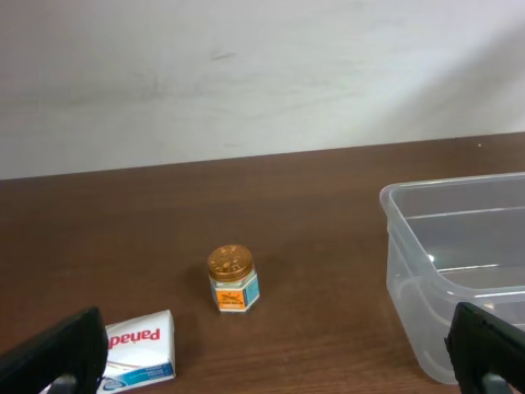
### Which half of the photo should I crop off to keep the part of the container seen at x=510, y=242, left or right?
left

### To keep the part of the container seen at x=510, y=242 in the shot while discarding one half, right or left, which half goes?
left

